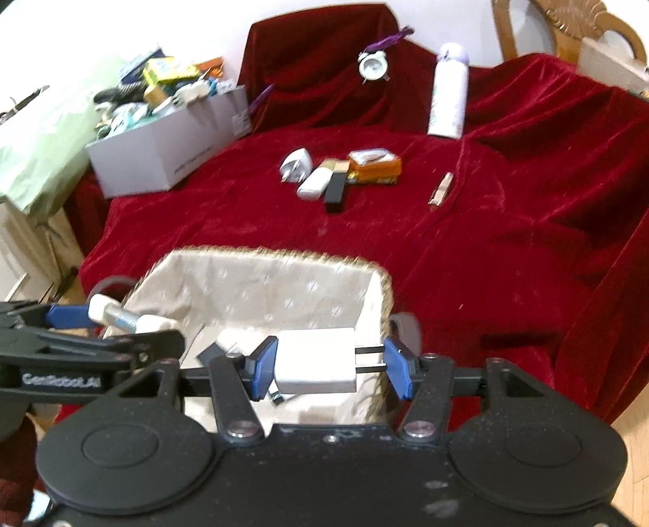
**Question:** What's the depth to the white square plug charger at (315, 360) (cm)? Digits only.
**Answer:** 12.8

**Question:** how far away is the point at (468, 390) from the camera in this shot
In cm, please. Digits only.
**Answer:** 8.1

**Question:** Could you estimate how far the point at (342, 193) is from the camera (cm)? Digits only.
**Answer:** 34.3

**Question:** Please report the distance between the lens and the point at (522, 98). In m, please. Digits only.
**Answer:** 0.369

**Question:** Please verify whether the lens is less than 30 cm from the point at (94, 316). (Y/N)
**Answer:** Y.

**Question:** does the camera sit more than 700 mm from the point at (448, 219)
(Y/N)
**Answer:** N.

